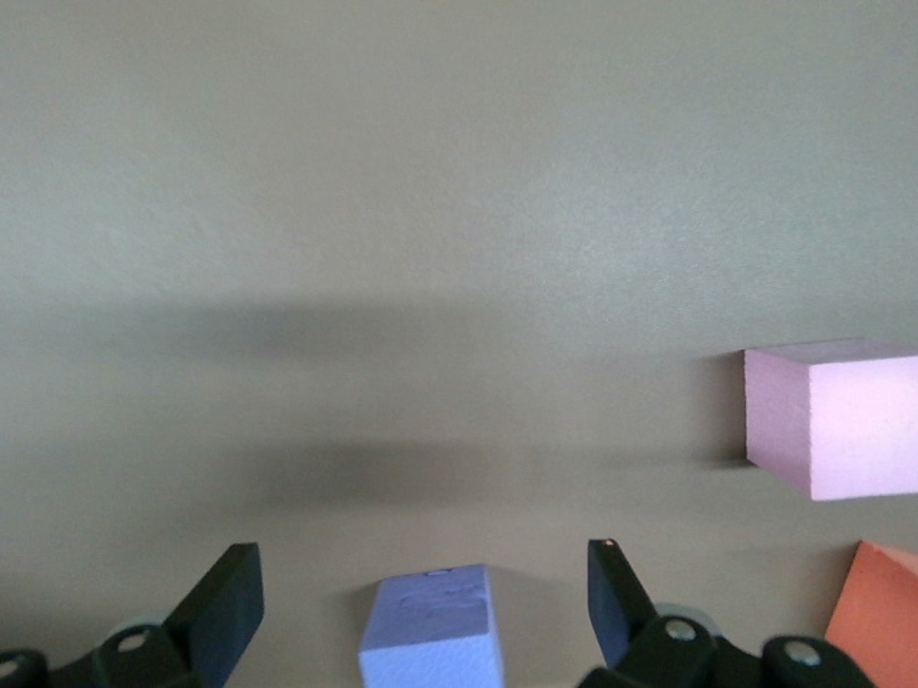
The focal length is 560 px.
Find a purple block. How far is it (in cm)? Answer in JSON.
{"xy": [431, 638], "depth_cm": 24.9}
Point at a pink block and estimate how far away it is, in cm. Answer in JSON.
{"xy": [832, 437], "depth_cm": 23.4}
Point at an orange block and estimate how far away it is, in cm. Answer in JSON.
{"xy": [875, 595], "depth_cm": 27.9}
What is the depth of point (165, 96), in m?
0.279
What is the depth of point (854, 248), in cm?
28.0
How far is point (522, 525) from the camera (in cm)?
30.0
